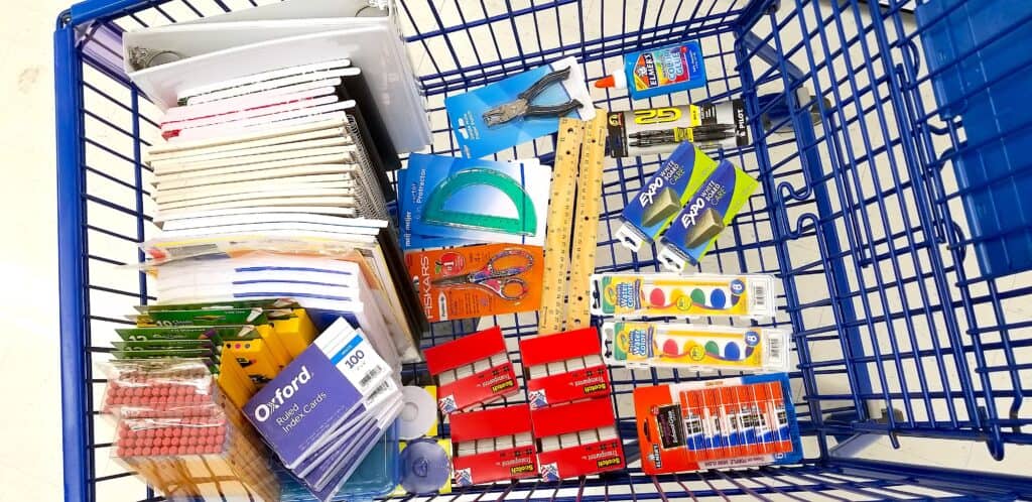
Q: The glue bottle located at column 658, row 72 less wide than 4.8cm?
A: Nope.
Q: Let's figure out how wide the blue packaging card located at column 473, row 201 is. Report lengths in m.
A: Maybe 0.112m.
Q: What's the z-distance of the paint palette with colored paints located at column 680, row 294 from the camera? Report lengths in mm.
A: Close to 1113mm.
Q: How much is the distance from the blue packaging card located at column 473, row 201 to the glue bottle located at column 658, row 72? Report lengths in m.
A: It comes to 0.309m.
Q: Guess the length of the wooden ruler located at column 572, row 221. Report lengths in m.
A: I'd put the wooden ruler located at column 572, row 221 at 0.297m.
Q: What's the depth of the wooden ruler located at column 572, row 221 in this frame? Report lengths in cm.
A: The wooden ruler located at column 572, row 221 sits about 119.4cm away.
